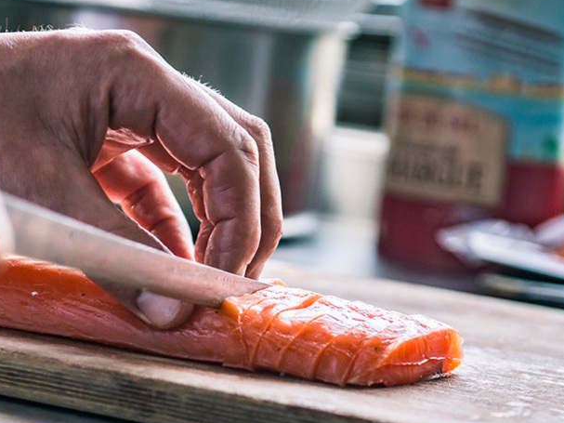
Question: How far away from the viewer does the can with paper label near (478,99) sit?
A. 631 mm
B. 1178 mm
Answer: B

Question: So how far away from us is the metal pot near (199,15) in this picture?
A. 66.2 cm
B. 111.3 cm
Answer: B

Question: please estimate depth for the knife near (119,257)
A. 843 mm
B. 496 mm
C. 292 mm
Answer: A

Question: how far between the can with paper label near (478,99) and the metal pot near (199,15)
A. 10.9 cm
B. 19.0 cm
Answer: B

